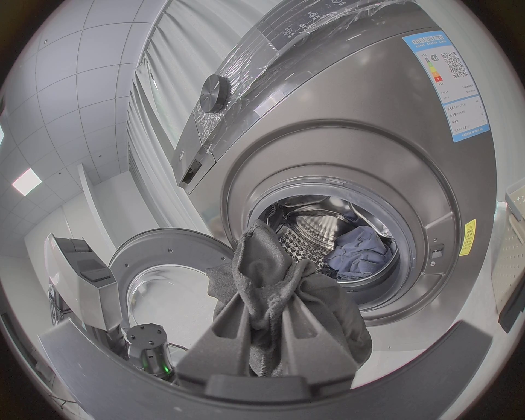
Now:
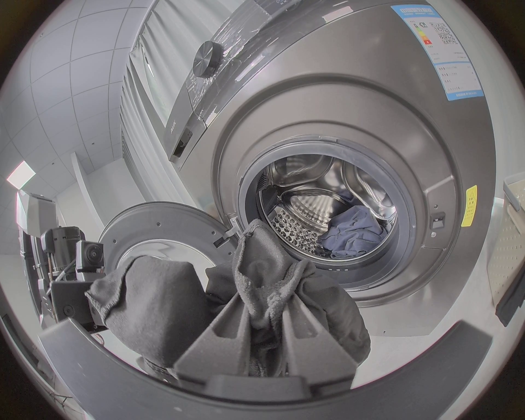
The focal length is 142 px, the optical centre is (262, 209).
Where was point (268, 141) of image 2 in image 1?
[276, 179]
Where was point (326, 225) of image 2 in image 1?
[331, 243]
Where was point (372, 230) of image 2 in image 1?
[377, 250]
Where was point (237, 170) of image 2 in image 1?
[246, 202]
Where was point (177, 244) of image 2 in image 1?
[188, 269]
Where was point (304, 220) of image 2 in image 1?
[310, 239]
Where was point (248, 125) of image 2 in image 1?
[256, 163]
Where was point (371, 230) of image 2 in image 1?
[375, 251]
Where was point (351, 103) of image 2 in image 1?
[356, 148]
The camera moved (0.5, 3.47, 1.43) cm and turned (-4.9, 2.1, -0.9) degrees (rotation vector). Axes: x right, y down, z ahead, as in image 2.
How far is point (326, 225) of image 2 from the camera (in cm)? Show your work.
Match in image 1: (331, 243)
Lens distortion: too large to triangulate
Estimated depth ≈ 54.6 cm
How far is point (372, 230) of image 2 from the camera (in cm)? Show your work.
Match in image 1: (377, 250)
Lens distortion: too large to triangulate
Estimated depth ≈ 32.7 cm
